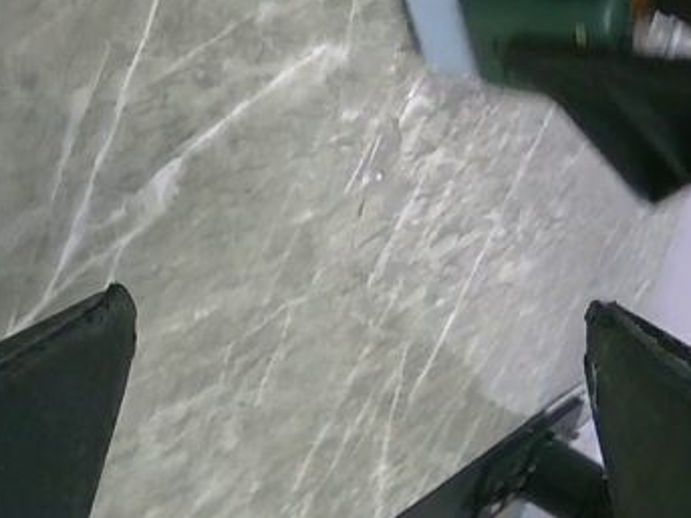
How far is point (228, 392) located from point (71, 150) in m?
0.141

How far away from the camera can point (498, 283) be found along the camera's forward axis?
1.689 feet

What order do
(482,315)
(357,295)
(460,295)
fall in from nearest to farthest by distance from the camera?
(357,295) → (460,295) → (482,315)

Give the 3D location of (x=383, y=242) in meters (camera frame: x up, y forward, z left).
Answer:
(0.008, 0.383, -0.019)

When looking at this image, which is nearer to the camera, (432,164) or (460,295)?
(432,164)

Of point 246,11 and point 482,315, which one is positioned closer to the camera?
point 246,11

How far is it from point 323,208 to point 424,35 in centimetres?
8.4

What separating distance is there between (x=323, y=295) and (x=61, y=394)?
24.2 cm

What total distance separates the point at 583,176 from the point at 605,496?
0.283 metres

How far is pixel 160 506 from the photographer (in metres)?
0.334

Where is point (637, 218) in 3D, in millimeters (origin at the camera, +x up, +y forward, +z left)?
(37, 707, -267)

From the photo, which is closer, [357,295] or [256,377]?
[256,377]

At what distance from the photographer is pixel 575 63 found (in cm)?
26.7

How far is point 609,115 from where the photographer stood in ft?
0.923

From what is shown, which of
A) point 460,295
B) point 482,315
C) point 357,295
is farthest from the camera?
point 482,315

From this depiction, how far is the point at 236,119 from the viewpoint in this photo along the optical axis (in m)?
0.274

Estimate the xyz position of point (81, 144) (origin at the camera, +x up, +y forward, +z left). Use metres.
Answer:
(0.034, 0.232, 0.076)

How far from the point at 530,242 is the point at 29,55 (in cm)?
38.4

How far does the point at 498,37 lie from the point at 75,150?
0.154m

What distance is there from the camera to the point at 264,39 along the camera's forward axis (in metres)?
0.269

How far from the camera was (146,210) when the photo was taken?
261 millimetres

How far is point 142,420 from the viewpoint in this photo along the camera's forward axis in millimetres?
302

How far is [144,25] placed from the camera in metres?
0.230
